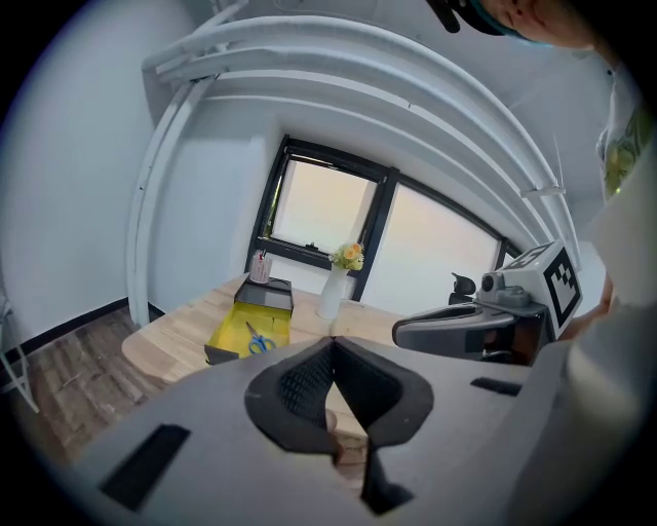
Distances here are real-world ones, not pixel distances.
- How far is the spot at pixel column 427, row 226 to the spot at pixel column 460, row 320? Roughly is fine. Use a full sentence.
- The estimated distance from the spot at pixel column 460, row 320 to the spot at pixel column 427, row 226 is 146 cm.
- Seen from the camera, which is farther off, the spot at pixel column 427, row 226 or the spot at pixel column 335, row 152? Use a full sentence.
- Between the spot at pixel column 427, row 226 and the spot at pixel column 335, row 152, the one lying at greater depth is the spot at pixel column 427, row 226.
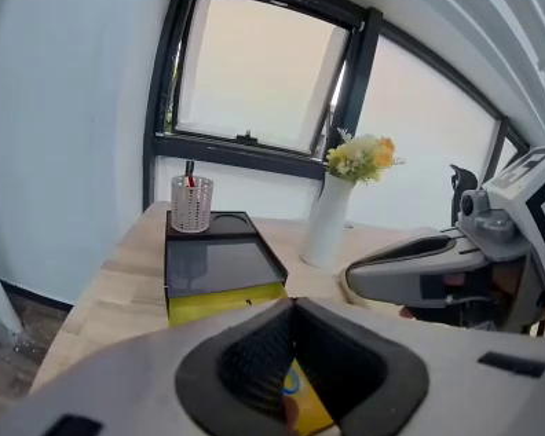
- How far is the spot at pixel column 472, row 262 to the spot at pixel column 205, row 234? Roughly is fine. Use a full sentence.
- The estimated distance from the spot at pixel column 205, row 234 to the spot at pixel column 472, row 262 is 42 cm.
- Seen from the camera, which is farther off, the spot at pixel column 468, row 255 or the spot at pixel column 109, row 230? Use a full sentence.
- Between the spot at pixel column 468, row 255 and the spot at pixel column 109, row 230, the one lying at greater depth is the spot at pixel column 109, row 230.
